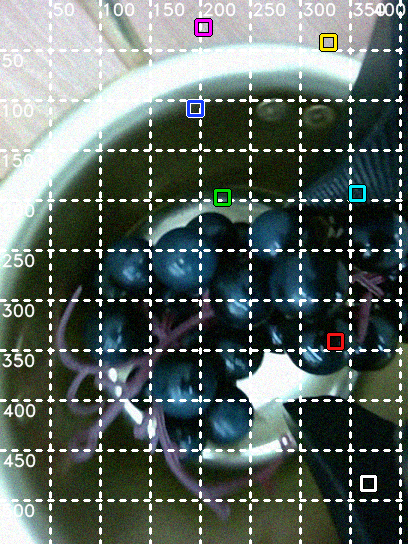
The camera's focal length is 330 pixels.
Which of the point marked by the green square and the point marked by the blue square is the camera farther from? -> the point marked by the green square
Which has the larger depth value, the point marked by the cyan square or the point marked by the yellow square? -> the point marked by the yellow square
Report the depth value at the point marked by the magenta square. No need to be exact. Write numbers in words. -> sixteen centimetres
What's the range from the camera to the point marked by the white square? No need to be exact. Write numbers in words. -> seven centimetres
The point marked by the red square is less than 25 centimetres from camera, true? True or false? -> true
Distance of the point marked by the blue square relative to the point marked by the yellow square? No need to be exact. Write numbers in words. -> thirteen centimetres
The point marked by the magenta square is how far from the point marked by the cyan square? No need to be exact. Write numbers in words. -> thirteen centimetres
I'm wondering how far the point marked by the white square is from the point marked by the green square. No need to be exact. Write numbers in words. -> twelve centimetres
